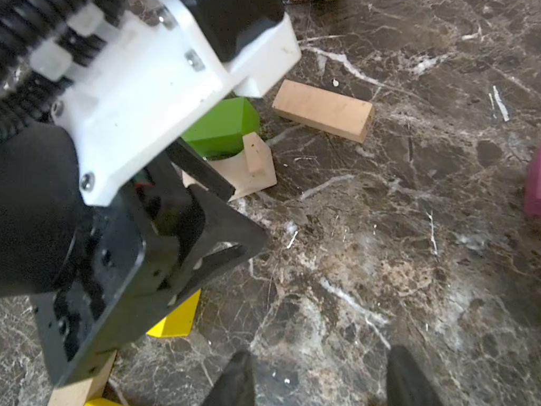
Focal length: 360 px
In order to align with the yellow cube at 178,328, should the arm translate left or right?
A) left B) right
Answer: A)
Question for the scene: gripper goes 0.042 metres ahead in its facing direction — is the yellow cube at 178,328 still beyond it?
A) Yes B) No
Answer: A)
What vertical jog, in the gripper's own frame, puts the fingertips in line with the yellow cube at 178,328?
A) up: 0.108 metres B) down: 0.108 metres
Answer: B)
